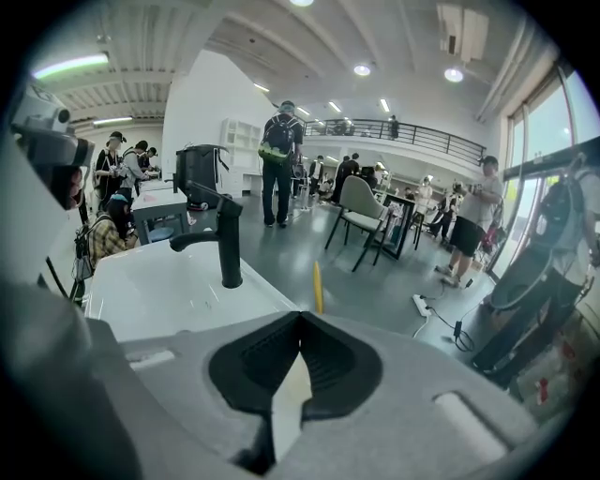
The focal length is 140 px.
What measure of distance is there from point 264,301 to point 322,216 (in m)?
2.81

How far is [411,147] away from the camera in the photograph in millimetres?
3653

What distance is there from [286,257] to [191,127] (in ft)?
10.83

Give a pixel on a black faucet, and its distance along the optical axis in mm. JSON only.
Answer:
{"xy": [222, 240], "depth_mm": 228}

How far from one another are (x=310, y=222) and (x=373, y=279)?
57.72 inches

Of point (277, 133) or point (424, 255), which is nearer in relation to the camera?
point (277, 133)

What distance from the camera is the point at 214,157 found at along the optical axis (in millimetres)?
1856

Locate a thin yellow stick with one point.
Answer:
[318,286]

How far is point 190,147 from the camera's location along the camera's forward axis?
1626 millimetres

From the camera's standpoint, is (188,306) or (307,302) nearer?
(188,306)

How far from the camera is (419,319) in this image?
80.7cm

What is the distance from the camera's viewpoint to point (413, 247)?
2.23m

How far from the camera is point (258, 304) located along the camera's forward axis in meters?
0.26

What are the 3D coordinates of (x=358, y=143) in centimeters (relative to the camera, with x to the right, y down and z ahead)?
(220.2, -374.1, 456.0)

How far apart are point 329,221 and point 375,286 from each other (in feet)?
5.65

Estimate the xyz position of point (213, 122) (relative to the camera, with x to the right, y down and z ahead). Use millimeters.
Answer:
(-1996, -2711, 2326)

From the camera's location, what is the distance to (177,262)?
0.31 metres

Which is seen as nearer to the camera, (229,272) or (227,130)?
(229,272)

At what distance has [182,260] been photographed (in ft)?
1.05
